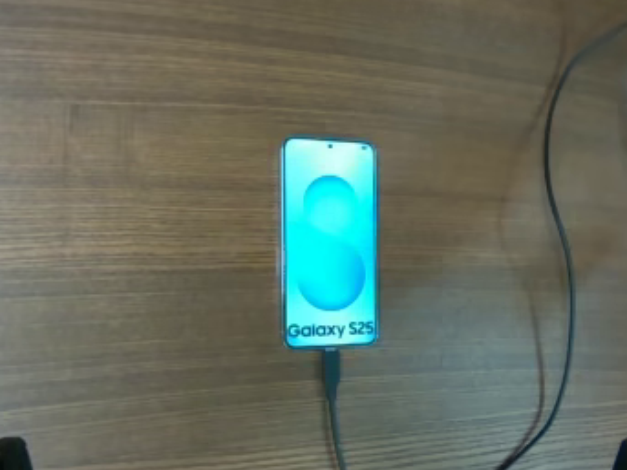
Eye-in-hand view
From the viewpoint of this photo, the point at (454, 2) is 0.48 meters away.
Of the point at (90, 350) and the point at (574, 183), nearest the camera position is the point at (90, 350).
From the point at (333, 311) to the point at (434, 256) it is 0.10 meters.
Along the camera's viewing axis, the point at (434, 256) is 0.45 meters out.
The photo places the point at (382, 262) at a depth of 0.44 meters.
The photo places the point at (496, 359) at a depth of 0.47 meters.
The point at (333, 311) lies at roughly 0.42 meters from the camera.
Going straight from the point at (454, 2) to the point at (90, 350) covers 0.38 meters.
